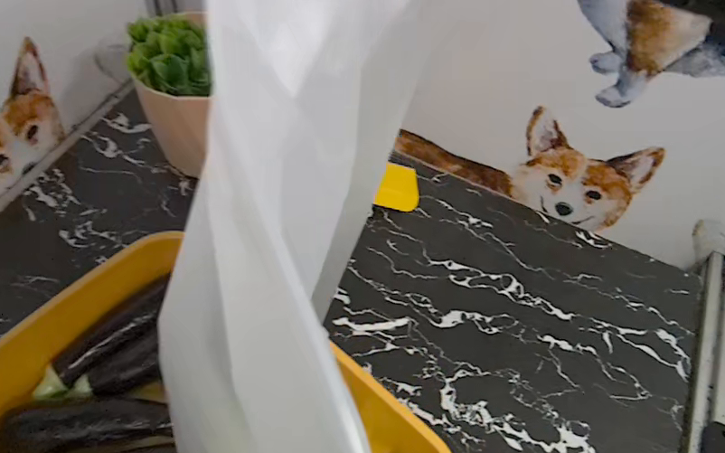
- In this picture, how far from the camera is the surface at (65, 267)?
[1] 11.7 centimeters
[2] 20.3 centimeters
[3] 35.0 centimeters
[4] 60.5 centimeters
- 4
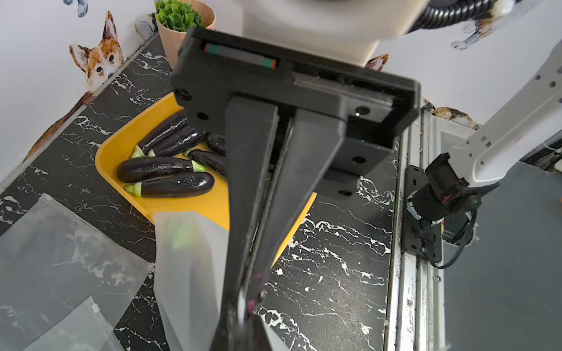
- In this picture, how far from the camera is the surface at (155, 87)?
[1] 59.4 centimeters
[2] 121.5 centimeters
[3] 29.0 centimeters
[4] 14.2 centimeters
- 1
